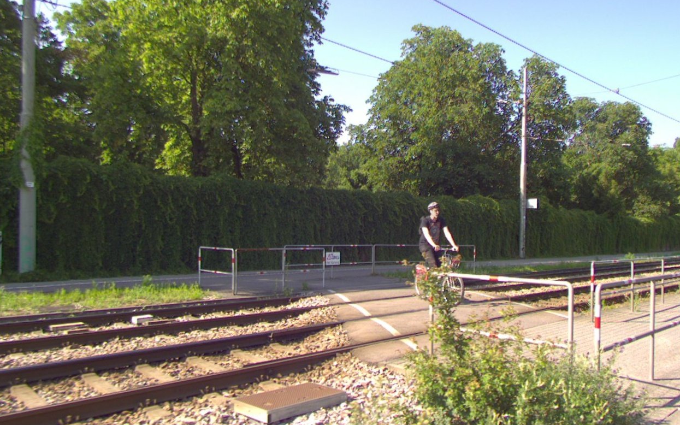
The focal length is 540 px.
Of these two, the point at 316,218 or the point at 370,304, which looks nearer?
the point at 370,304

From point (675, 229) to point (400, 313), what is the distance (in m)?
55.1

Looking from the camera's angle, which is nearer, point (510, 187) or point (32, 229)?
point (32, 229)

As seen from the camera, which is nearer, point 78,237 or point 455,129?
point 78,237

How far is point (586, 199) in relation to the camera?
41.9 metres

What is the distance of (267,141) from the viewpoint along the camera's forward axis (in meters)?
21.3

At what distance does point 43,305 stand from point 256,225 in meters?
9.30

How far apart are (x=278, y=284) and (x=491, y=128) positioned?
75.9 feet

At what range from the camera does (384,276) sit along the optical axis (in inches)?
680

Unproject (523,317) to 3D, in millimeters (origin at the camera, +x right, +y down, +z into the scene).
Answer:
(3076, 1693, 9163)

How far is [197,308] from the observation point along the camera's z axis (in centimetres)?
1016

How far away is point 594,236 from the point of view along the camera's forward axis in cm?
3946

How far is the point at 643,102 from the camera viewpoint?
53661 millimetres

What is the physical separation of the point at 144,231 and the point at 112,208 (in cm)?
115

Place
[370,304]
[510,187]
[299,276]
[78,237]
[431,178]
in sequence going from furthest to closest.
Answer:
[510,187], [431,178], [299,276], [78,237], [370,304]

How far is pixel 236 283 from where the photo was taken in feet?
46.2

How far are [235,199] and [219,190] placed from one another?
63cm

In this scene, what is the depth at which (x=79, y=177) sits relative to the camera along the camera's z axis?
14439 mm

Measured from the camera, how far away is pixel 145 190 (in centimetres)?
1567

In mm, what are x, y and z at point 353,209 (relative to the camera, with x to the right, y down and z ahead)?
(529, -109, 21852)

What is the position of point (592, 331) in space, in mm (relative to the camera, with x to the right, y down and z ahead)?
(3722, 1689, 8076)

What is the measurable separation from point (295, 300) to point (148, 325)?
4.30 meters

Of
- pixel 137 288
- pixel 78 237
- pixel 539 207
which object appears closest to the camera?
pixel 137 288
